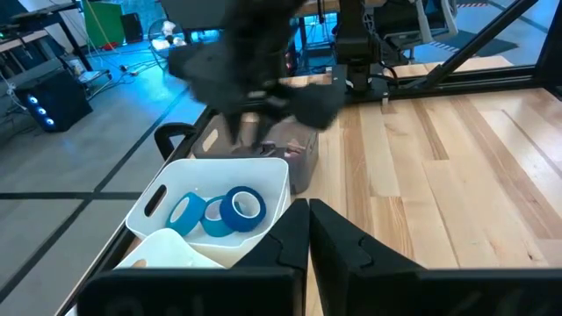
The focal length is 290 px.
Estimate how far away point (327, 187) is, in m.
0.46
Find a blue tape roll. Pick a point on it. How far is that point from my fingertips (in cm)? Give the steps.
Where the fingertips would meet: at (309, 210), depth: about 11.0 cm
Blue tape roll: at (242, 194), depth: about 40.3 cm
Ahead = object depth - fingertip depth = 40.3 - 11.0 = 29.3 cm
Right of the fingertips: about -6.7 cm
Down from the fingertips: about 2.8 cm
Total distance = sqrt(ahead^2 + right^2 + down^2) = sqrt(29.3^2 + (-6.7)^2 + 2.8^2) = 30.2 cm
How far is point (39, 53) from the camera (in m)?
3.10
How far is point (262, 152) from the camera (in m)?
0.53
